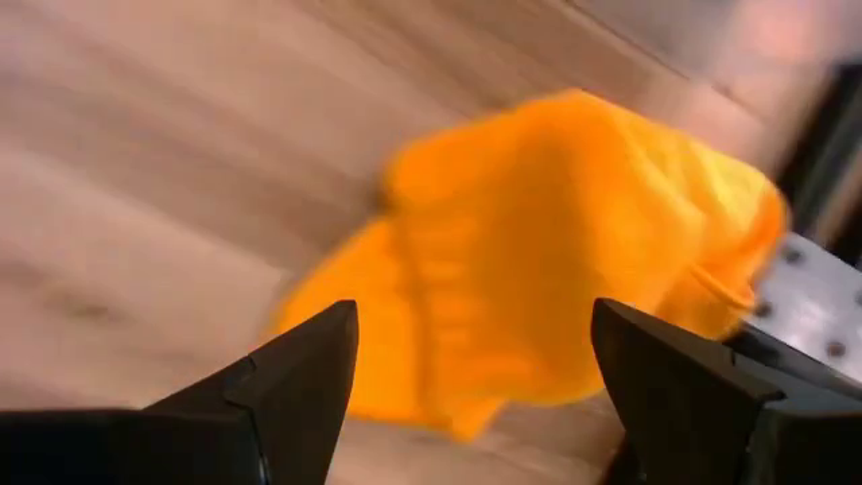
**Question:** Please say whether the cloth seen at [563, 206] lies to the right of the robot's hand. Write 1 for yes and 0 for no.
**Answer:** 1

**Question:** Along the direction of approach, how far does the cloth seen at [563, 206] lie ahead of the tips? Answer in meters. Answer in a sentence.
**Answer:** Moving straight along its axis, the tool tip reaches the level of the cloth seen at [563, 206] after 0.062 meters.

